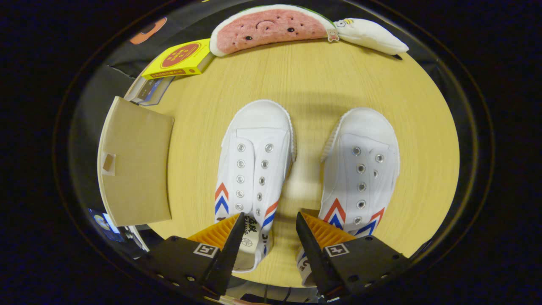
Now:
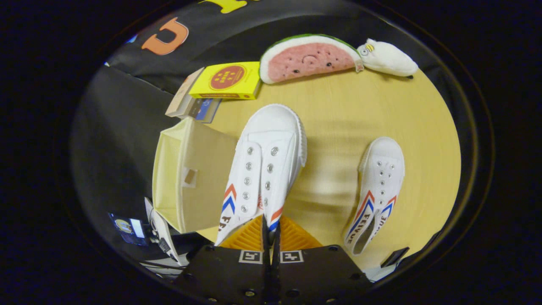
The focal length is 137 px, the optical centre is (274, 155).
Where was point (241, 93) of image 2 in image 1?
[185, 68]
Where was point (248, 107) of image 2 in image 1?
[193, 83]
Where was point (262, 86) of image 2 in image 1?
[213, 60]
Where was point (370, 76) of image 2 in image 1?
[347, 48]
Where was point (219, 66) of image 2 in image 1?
[178, 46]
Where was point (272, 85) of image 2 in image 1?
[223, 57]
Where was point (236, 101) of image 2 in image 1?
[184, 78]
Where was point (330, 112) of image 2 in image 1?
[282, 79]
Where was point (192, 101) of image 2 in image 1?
[145, 82]
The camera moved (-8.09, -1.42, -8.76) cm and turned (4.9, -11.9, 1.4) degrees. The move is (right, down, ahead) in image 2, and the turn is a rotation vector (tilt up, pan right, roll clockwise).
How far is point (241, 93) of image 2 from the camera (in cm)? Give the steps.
Same point in image 1: (185, 68)
Lens distortion: too large to triangulate
Depth ≈ 36.7 cm
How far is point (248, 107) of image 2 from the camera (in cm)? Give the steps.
Same point in image 1: (193, 83)
Lens distortion: too large to triangulate
Depth ≈ 40.0 cm
